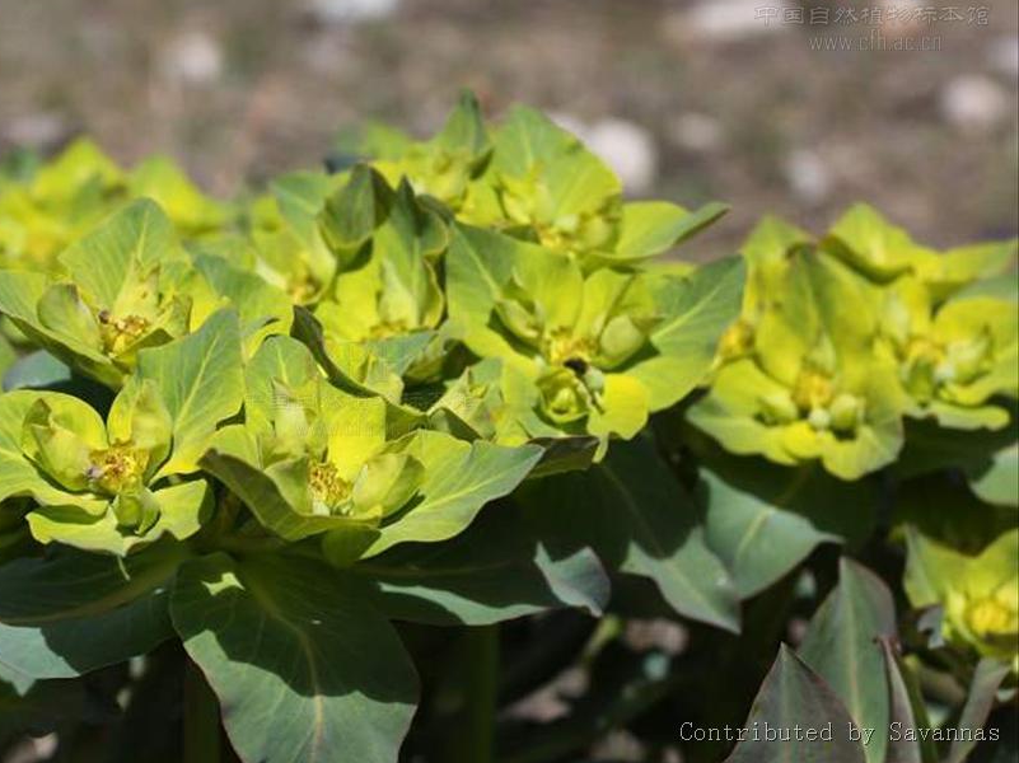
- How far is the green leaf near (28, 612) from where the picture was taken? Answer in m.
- Estimated at 0.429 m.
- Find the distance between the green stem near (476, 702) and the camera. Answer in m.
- About 0.476 m.
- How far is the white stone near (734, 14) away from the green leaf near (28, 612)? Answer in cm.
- approx 58.2 cm
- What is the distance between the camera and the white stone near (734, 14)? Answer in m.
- It's roughly 0.953 m from the lens.
